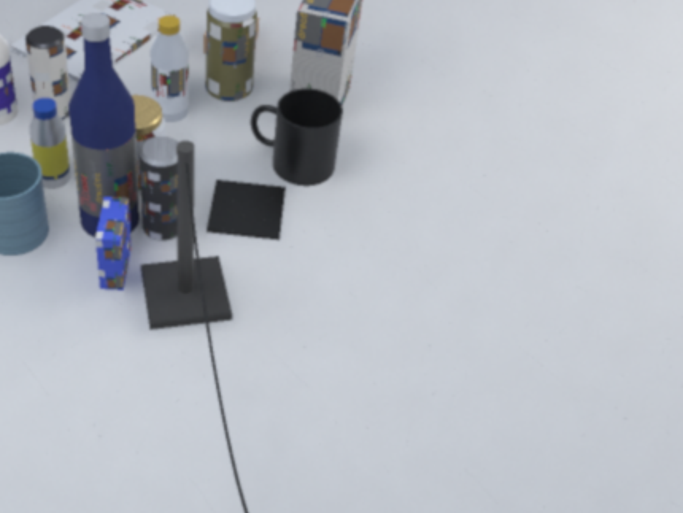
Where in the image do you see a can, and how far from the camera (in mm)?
(48, 65), 1252 mm

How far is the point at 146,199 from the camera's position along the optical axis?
45.13 inches

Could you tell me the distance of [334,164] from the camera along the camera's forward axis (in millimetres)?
1304

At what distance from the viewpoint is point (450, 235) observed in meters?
1.262

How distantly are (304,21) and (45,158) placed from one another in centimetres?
38.8

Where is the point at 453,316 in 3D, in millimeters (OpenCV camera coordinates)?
(130, 70, 1170)

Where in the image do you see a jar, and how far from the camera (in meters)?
(231,45), 1.322 meters

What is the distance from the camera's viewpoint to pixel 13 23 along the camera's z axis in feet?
4.863

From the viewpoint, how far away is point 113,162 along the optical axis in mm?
1098

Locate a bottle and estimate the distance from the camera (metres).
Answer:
[50, 143], 1.182 metres

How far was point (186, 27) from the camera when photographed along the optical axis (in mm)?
1521

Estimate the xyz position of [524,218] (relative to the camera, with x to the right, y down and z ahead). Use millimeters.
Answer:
(238, -51, 1300)

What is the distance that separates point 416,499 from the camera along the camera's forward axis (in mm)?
1000

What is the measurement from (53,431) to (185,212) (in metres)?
0.268

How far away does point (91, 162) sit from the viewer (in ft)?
3.588
